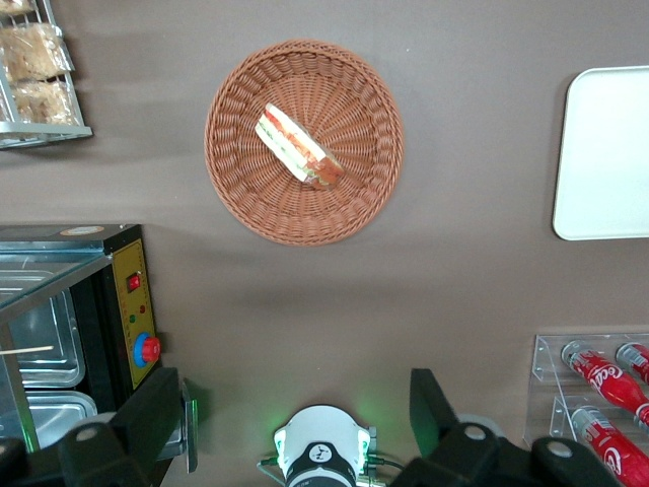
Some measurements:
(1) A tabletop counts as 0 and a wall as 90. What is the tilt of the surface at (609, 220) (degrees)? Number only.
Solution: 1
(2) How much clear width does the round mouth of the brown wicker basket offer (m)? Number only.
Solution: 0.275
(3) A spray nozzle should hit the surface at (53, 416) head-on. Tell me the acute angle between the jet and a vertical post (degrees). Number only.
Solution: 9
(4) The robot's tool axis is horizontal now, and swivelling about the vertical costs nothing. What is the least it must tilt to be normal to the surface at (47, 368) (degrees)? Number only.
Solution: 73
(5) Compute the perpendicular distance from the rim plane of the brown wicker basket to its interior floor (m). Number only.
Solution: 0.042
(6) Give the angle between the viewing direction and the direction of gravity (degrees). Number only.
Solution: 15
